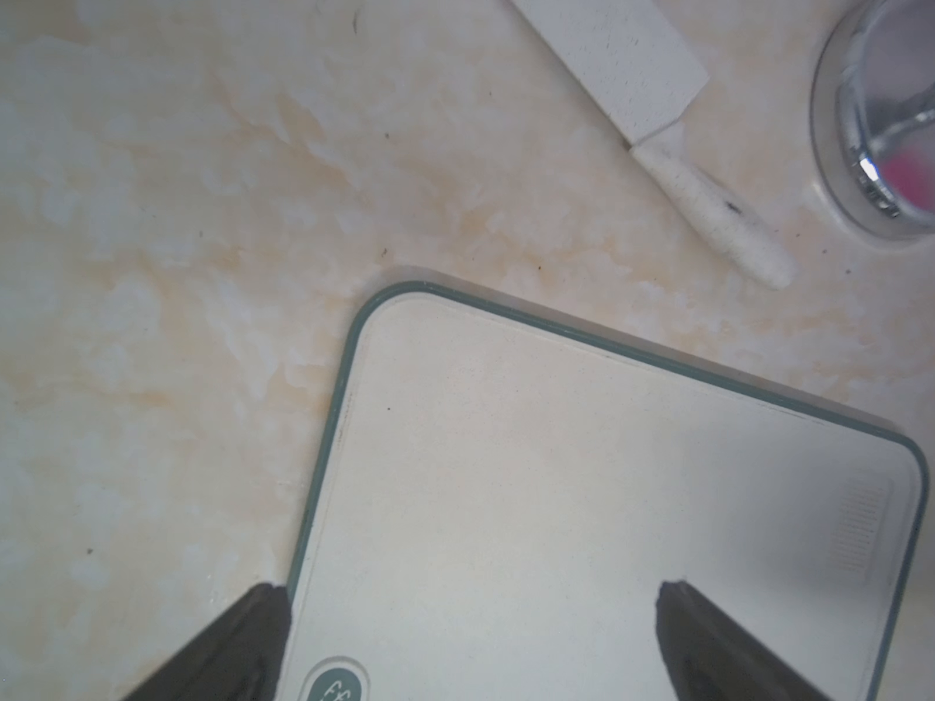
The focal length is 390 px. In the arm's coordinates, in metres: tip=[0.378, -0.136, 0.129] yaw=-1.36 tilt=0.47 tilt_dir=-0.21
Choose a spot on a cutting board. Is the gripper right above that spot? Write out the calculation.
Cutting board: at (546, 471)
Going straight down, the gripper lands at: (406, 448)
Offset right in the picture ≈ 0.078 m
Offset up in the picture ≈ -0.017 m
Picture right, in the arm's axes = (cos(yaw), sin(yaw)) = (cos(-1.36), sin(-1.36)) = (0.209, -0.978)
Picture up, in the arm's axes = (-sin(yaw), cos(yaw)) = (0.978, 0.209)
Move = offset right * picture right + offset up * picture up = 0.078 * (0.209, -0.978) + (-0.017) * (0.978, 0.209) = (0.000, -0.080) m
Goal = tip + move = (0.378, -0.136) + (0.000, -0.080) = (0.378, -0.216) m
Distance to move = sqrt(0.000^2 + (-0.080)^2) = 0.080 m
Lined up (within 0.02 m)? 0.080 >= 0.02, so no
